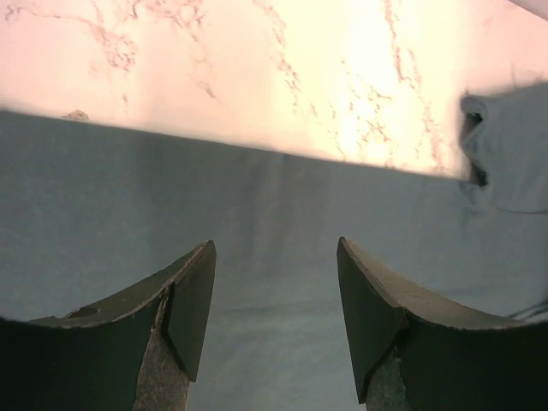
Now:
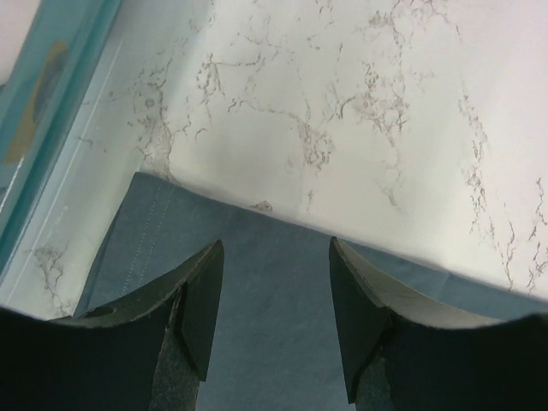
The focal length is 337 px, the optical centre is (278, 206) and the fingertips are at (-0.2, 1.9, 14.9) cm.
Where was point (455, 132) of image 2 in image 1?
[254, 22]
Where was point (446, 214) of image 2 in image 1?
[266, 100]
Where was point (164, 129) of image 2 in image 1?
out of view
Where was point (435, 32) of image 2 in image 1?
out of view
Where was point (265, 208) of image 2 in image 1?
[80, 117]
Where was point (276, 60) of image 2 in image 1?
out of view
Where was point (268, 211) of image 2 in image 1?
[84, 119]
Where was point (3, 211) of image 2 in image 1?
out of view
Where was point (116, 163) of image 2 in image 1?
out of view
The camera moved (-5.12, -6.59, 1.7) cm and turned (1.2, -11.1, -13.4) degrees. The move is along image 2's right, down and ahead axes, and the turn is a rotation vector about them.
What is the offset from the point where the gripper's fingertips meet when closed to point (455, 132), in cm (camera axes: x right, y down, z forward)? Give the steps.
Same point in image 1: (254, 22)
Lens distortion: small
Corrected for the turn = (254, 22) rotated by (-1.2, 11.1, 13.4) degrees = (362, 35)
Parallax in y = 35 - 132 = -97 px
Pixels from centre = 35 - 206 = -171 px
Depth = (focal length * move down - pixels from centre * move ahead) / parallax = (337 * (-6.59) - (-171) * 1.7) / (-97) = (-2220.83 - (-290.7)) / (-97) = -1930.13 / (-97) = 19.9 cm
Right of the camera ≈ 10.6 cm
Down from the camera ≈ -4.4 cm
Offset = (right, down, depth) - fingertips = (10.6, -4.4, 19.9) - (-0.2, 1.9, 14.9) = (10.8, -6.3, 5.0) cm
If I closed now, would that point be between the fingertips? no
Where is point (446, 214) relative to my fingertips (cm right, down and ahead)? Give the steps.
Same point in image 1: (266, 100)
Lens distortion: small
Corrected for the turn = (266, 100) rotated by (-1.2, 11.1, 13.4) degrees = (356, 114)
Parallax in y = 114 - 214 = -100 px
Pixels from centre = 114 - 206 = -92 px
Depth = (focal length * move down - pixels from centre * move ahead) / parallax = (337 * (-6.59) - (-92) * 1.7) / (-100) = (-2220.83 - (-156.4)) / (-100) = -2064.43 / (-100) = 20.6 cm
Right of the camera = (x - centre x) * depth / focal length = (446 - 278) * 20.6 / 337 = 10.3 cm
Down from the camera = (y - centre y) * depth / focal length = (214 - 206) * 20.6 / 337 = 0.5 cm
Offset = (right, down, depth) - fingertips = (10.3, 0.5, 20.6) - (-0.2, 1.9, 14.9) = (10.5, -1.4, 5.7) cm
If I closed now, would that point be between the fingertips? no
